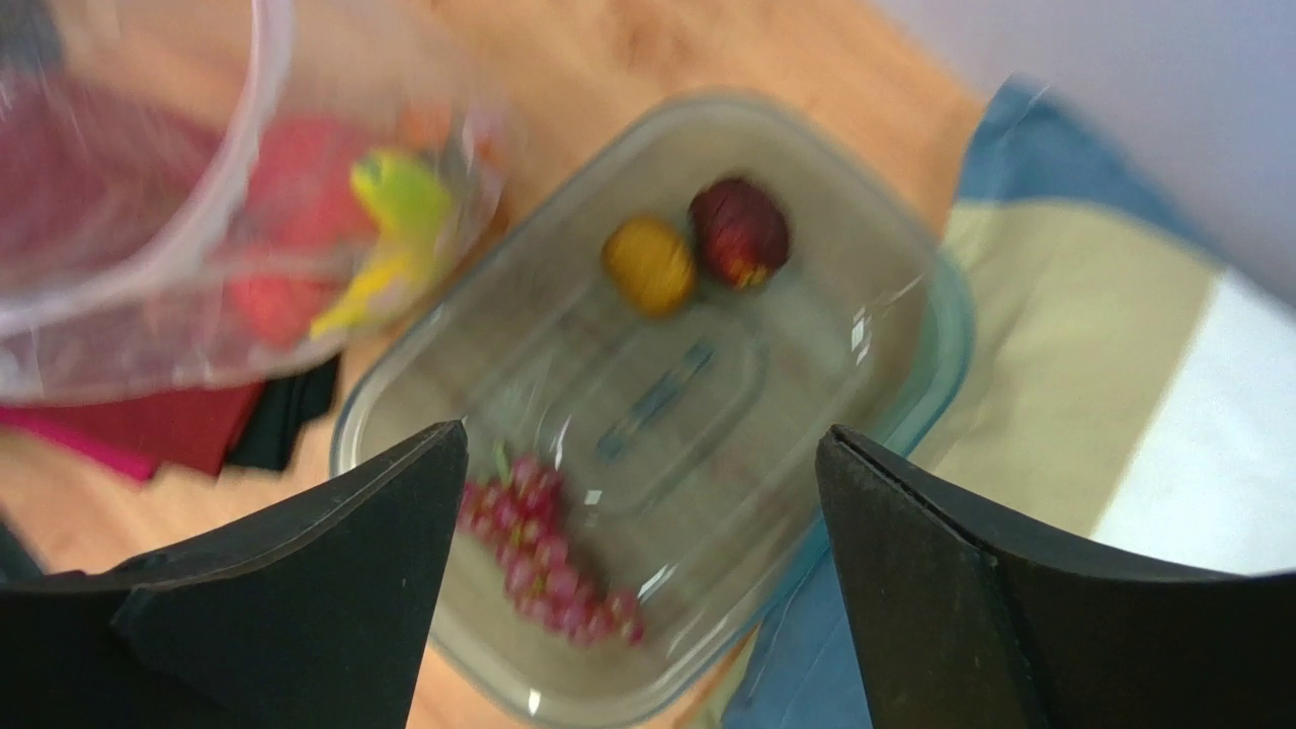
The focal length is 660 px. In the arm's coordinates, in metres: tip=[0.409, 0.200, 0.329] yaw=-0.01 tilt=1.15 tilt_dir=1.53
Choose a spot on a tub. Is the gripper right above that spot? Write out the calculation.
Tub: at (913, 304)
Going straight down, the gripper lands at: (614, 504)
Error right in the image ≈ 0.187 m
Error up in the image ≈ 0.120 m
Image right, in the arm's axes = (cos(yaw), sin(yaw)) = (cos(-0.01), sin(-0.01)) = (1.000, -0.010)
Image up, in the arm's axes = (-sin(yaw), cos(yaw)) = (0.010, 1.000)
Move = error right × image right + error up × image up = 0.187 × (1.000, -0.010) + 0.120 × (0.010, 1.000) = (0.188, 0.118) m
Target = tip + move = (0.409, 0.200) + (0.188, 0.118) = (0.597, 0.318) m
Length of the move = √(0.188² + 0.118²) = 0.222 m
Lined up (within 0.02 m)? 0.222 ≥ 0.02, so no
